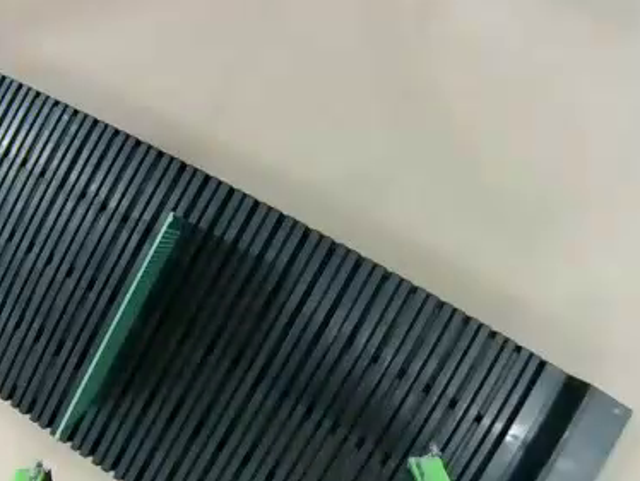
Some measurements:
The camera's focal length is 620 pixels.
Relative to the camera, the PCB at (117, 329) sits at a depth of 12.3 inches.
Relative to the camera, the spot at pixel (53, 401) sits at a depth of 12.9 inches.
Relative to the camera, the spot at pixel (96, 290) sits at a depth of 13.1 inches.
Relative to the camera, the rack at (271, 380) sits at a depth of 12.5 inches.
Relative to the camera, the spot at pixel (124, 35) sits at a depth of 14.8 inches.
Relative to the camera, the spot at pixel (283, 397) sits at a depth of 12.5 inches.
Straight-line distance, the rack at (271, 380) to the PCB at (117, 329): 3.4 inches.
The spot at pixel (209, 295) lies at roughly 12.9 inches from the camera.
